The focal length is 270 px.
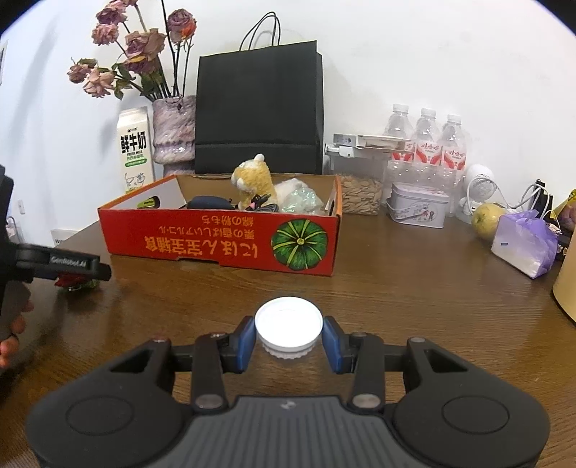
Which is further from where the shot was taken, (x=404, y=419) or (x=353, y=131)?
(x=353, y=131)

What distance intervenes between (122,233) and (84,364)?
19.9 centimetres

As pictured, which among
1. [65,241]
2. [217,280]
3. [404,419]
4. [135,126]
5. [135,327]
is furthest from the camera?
[135,126]

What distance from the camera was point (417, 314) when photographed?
0.771 ft

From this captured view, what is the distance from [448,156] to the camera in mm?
450

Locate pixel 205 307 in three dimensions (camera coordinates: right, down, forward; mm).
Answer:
(-80, 45, 243)

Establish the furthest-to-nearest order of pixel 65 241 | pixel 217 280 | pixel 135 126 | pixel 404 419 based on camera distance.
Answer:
pixel 135 126 > pixel 65 241 > pixel 217 280 > pixel 404 419

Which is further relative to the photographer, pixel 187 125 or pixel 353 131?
pixel 353 131

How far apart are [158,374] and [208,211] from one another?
229 millimetres

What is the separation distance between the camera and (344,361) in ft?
0.311

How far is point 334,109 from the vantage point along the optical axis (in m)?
0.505

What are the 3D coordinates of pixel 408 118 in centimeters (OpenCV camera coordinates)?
(24.3, -28.9, 45.3)

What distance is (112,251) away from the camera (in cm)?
33.2

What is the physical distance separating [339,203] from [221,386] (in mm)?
260

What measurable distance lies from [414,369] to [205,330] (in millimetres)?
183

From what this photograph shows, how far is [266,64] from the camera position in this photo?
15.49 inches

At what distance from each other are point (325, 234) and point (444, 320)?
148mm

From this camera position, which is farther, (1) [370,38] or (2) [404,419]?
(1) [370,38]

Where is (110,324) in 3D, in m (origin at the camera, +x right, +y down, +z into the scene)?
(-0.171, 0.062, 0.210)

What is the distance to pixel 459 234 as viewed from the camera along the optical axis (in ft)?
1.378

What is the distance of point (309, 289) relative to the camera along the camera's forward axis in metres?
0.274

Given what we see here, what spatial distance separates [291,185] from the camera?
426 millimetres

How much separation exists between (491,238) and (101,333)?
56.8 centimetres
